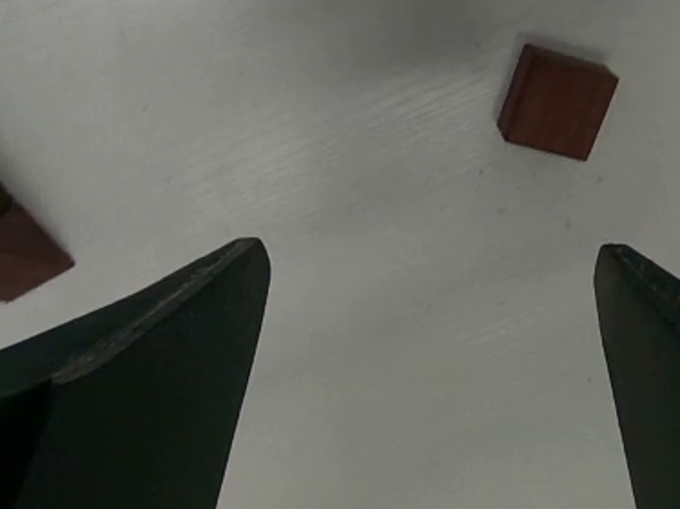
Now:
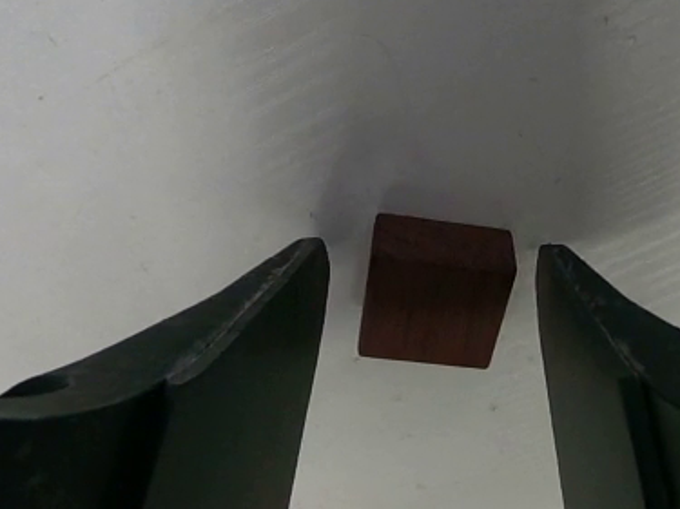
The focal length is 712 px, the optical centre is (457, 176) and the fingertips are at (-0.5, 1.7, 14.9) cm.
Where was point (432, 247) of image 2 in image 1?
[561, 61]
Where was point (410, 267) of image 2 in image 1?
[549, 67]
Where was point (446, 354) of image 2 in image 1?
[563, 142]
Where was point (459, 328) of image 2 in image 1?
[574, 125]
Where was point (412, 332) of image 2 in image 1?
[546, 120]
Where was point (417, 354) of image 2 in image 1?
[545, 141]
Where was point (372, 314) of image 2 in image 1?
[523, 105]
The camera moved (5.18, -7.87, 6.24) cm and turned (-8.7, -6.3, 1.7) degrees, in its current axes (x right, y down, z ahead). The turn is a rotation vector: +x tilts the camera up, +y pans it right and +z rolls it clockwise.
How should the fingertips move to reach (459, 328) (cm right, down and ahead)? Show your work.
Same point in image 1: (574, 125)
Lens distortion: small
Corrected for the turn = (574, 125) rotated by (8.7, 6.3, -1.7) degrees = (657, 7)
Disparity in y = 7 - 328 = -321 px
Pixels from centre = 7 - 176 = -169 px
Depth = (focal length × move down - pixels from centre × move ahead) / disparity = (712 × (-7.87) - (-169) × 6.24) / (-321) = (-5603.44 - (-1054.56)) / (-321) = -4548.88 / (-321) = 14.2 cm
Right of the camera = (x - centre x) × depth / focal length = (459 - 457) × 14.2 / 712 = 0.0 cm
Down from the camera = (y - centre y) × depth / focal length = (328 - 176) × 14.2 / 712 = 3.0 cm
From the fingertips = (right, down, depth) - fingertips = (0.0, 3.0, 14.2) - (-0.5, 1.7, 14.9) = (0.5, 1.3, -0.7) cm
Between the fingers? yes
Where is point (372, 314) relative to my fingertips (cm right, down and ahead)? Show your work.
Same point in image 1: (523, 105)
Lens distortion: small
Corrected for the turn = (523, 105) rotated by (8.7, 6.3, -1.7) degrees = (602, -12)
Disparity in y = -12 - 314 = -326 px
Pixels from centre = -12 - 176 = -188 px
Depth = (focal length × move down - pixels from centre × move ahead) / disparity = (712 × (-7.87) - (-188) × 6.24) / (-326) = (-5603.44 - (-1173.12)) / (-326) = -4430.32 / (-326) = 13.6 cm
Right of the camera = (x - centre x) × depth / focal length = (372 - 457) × 13.6 / 712 = -1.6 cm
Down from the camera = (y - centre y) × depth / focal length = (314 - 176) × 13.6 / 712 = 2.6 cm
From the fingertips = (right, down, depth) - fingertips = (-1.6, 2.6, 13.6) - (-0.5, 1.7, 14.9) = (-1.1, 0.9, -1.3) cm
Between the fingers? yes
